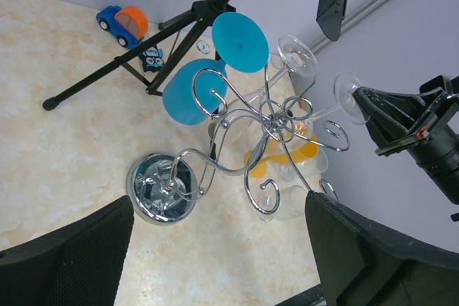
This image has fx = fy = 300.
- If the blue disc seen at (239, 40) were knocked directly away from the toy car seen at (125, 21), would it slide toward the right or left edge of the picture?
A: left B: right
- B
- Suppose a lens blur is added that grows stronger with distance from the camera. Which of the toy car seen at (125, 21) or the blue disc seen at (239, 40) would be less blurred?
A: the blue disc B: the toy car
- A
- Excluding the object nearer the left edge of the view, which one remains, the toy car seen at (125, 21) or the blue disc seen at (239, 40)?
A: the toy car B: the blue disc
- B
- If a robot cleared objects in order of distance from the camera, farthest first, would the toy car seen at (125, 21) be cleared before the blue disc seen at (239, 40)?
A: yes B: no
- A
